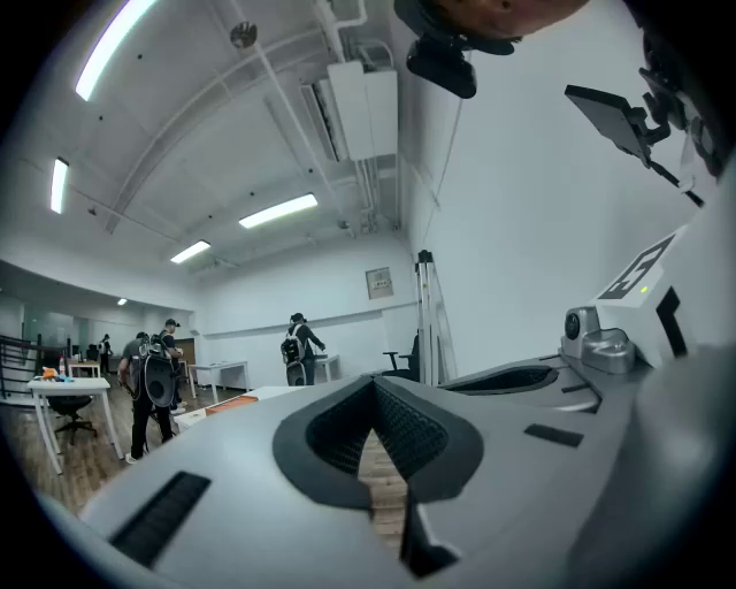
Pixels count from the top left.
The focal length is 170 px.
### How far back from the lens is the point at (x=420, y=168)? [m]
About 1.605 meters.

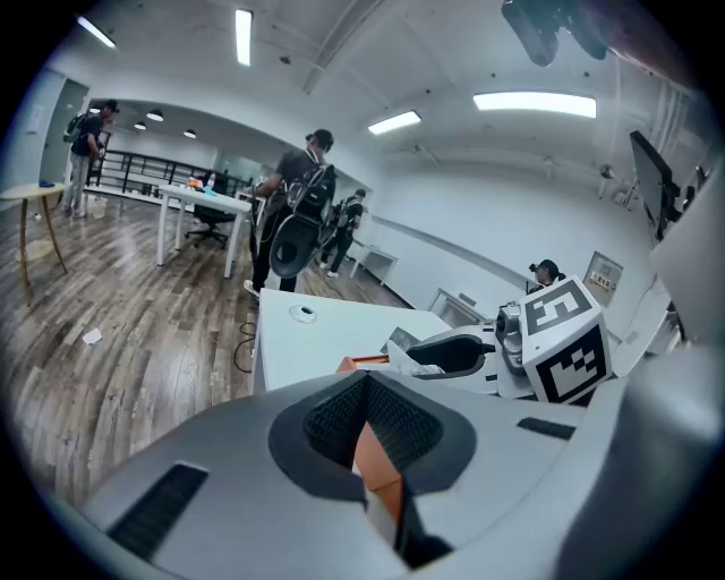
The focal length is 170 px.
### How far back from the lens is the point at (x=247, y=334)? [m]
About 1.103 meters.

